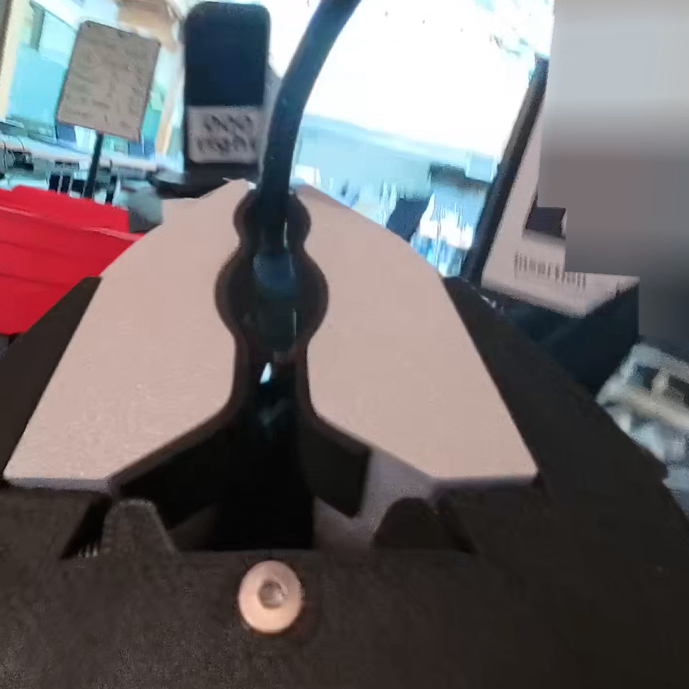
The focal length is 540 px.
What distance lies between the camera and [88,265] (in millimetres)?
394

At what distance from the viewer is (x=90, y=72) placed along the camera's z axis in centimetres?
136.8

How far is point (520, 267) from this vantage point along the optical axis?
0.629 meters

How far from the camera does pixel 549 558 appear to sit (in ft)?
0.214

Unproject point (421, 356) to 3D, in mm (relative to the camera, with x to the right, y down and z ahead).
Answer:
(11, 0, 83)

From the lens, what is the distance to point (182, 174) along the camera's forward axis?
0.253 meters

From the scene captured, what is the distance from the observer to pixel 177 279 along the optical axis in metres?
0.091

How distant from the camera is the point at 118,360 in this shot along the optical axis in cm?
7.7

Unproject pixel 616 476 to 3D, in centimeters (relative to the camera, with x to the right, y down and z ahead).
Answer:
(3.1, 1.4, 7.3)

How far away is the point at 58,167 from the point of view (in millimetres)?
3339

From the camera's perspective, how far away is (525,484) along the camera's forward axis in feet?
0.233

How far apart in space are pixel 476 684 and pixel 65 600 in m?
0.036

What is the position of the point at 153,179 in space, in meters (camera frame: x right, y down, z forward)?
(-0.090, -0.078, 0.230)
